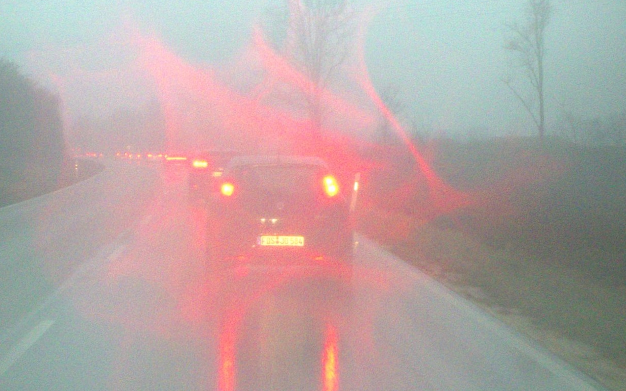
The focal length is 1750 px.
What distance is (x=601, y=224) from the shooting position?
3563cm

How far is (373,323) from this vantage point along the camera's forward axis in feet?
61.0

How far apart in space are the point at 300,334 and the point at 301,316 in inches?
7.8

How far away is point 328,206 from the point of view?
61.3 ft

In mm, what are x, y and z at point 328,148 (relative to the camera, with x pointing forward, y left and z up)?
(18831, -173, 510)

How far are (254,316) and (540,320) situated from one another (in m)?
3.92

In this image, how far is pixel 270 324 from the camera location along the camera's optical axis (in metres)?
18.6

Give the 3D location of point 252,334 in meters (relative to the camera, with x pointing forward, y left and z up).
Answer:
(18.64, 0.64, -1.47)

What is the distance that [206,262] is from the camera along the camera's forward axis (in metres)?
18.5

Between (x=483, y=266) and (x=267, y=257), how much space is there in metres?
4.31

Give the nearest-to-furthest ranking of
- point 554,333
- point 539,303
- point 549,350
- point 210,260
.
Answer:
point 549,350
point 554,333
point 539,303
point 210,260

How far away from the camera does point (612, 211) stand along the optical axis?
3508cm

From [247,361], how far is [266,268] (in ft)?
3.25

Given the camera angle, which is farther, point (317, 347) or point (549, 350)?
point (317, 347)

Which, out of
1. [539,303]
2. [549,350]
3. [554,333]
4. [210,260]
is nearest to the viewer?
[549,350]

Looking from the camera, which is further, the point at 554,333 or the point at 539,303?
the point at 539,303

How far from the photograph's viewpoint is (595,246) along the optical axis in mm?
32197

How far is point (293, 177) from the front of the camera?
1888 cm

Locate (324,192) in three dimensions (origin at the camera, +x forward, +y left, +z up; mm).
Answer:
(18711, -125, 26)

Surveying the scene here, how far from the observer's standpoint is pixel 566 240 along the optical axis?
1437 inches

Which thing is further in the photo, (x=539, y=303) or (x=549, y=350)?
(x=539, y=303)

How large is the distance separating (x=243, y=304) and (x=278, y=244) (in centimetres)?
73

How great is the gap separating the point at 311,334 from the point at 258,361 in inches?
24.7
